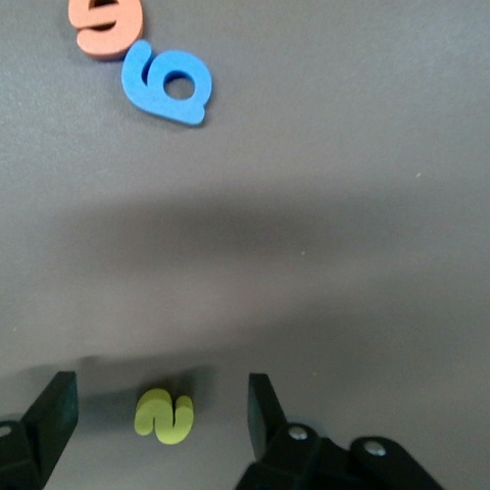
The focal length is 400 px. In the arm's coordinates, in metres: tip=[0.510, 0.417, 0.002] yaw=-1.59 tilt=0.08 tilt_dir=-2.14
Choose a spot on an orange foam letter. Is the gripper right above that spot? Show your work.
Orange foam letter: pixel (108, 28)
Going straight down, the gripper lands at: (165, 380)
Offset right in the picture ≈ -0.016 m
Offset up in the picture ≈ 0.141 m
Picture right, in the arm's axes = (cos(yaw), sin(yaw)) = (cos(-1.59), sin(-1.59)) = (-0.019, -1.000)
Picture up, in the arm's axes = (-sin(yaw), cos(yaw)) = (1.000, -0.019)
Move = offset right · picture right + offset up · picture up = -0.016 · (-0.019, -1.000) + 0.141 · (1.000, -0.019) = (0.141, 0.013) m
Goal = tip + move = (0.510, 0.417) + (0.141, 0.013) = (0.651, 0.430) m
Distance to move = √(0.141² + 0.013²) = 0.142 m
Lined up (within 0.02 m)? 0.142 ≥ 0.02, so no
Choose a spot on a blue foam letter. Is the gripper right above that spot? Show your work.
Blue foam letter: pixel (146, 94)
Going straight down, the gripper lands at: (165, 380)
Offset right in the picture ≈ -0.003 m
Offset up in the picture ≈ 0.117 m
Picture right, in the arm's axes = (cos(yaw), sin(yaw)) = (cos(-1.59), sin(-1.59)) = (-0.019, -1.000)
Picture up, in the arm's axes = (-sin(yaw), cos(yaw)) = (1.000, -0.019)
Move = offset right · picture right + offset up · picture up = -0.003 · (-0.019, -1.000) + 0.117 · (1.000, -0.019) = (0.117, 0.001) m
Goal = tip + move = (0.510, 0.417) + (0.117, 0.001) = (0.627, 0.418) m
Distance to move = √(0.117² + 0.001²) = 0.117 m
Lined up (within 0.02 m)? 0.117 ≥ 0.02, so no
